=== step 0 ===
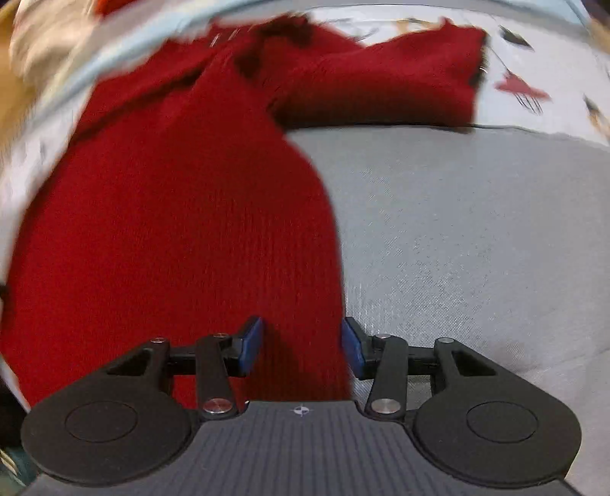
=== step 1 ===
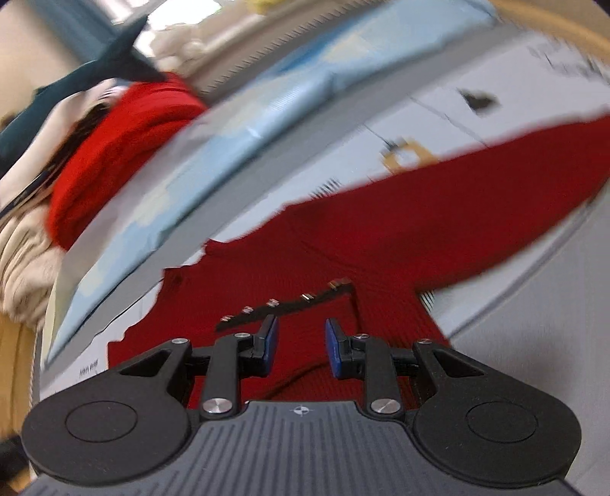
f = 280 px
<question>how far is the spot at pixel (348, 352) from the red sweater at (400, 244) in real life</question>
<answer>20.3 cm</answer>
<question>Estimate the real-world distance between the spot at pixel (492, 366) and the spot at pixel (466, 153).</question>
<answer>23.8 cm</answer>
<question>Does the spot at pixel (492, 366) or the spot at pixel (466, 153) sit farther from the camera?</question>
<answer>The spot at pixel (466, 153)</answer>
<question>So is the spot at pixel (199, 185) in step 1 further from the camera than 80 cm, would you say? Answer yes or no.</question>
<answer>No</answer>
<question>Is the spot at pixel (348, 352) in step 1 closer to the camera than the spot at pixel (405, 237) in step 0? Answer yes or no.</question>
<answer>Yes</answer>
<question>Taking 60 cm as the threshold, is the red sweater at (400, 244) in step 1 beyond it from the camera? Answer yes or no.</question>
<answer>No</answer>
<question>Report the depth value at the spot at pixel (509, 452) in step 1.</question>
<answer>3.5 cm</answer>
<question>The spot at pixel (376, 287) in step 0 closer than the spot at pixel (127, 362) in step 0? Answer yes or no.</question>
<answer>No</answer>
